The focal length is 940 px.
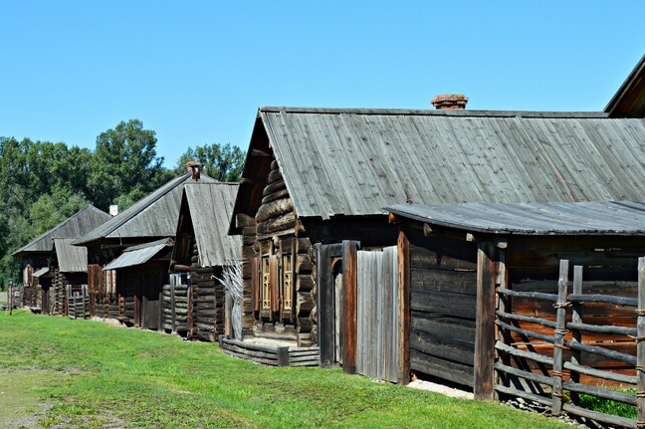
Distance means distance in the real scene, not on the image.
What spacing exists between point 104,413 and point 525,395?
5060mm

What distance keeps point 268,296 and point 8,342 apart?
8.99m

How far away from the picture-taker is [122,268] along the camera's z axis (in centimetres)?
3556

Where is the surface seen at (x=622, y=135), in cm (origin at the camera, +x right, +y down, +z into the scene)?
(713, -187, 2259)

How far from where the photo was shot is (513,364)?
12006 mm

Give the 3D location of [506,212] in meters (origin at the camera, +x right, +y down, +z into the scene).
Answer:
(2.75, -0.03, 14.19)

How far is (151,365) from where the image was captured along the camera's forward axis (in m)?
19.0

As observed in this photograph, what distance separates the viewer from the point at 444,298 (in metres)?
13.3

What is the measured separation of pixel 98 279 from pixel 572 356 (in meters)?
36.8

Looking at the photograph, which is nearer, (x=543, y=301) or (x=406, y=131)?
(x=543, y=301)

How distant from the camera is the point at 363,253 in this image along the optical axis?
15910mm

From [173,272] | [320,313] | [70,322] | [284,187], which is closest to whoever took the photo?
[320,313]

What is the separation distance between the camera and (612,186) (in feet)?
67.3

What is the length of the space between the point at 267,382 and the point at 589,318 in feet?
16.8

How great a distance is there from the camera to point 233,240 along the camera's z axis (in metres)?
26.4

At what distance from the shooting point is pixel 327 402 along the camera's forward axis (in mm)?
12046

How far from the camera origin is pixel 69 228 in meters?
62.3

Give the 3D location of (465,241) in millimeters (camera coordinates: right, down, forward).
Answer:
(1911, 360, 12652)

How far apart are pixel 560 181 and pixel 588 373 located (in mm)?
11048

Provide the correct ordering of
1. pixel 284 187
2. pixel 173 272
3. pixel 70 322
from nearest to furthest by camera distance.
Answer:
pixel 284 187 < pixel 173 272 < pixel 70 322

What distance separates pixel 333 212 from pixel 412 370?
4.79m

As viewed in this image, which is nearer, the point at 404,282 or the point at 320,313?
the point at 404,282

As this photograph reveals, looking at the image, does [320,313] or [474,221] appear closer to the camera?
[474,221]
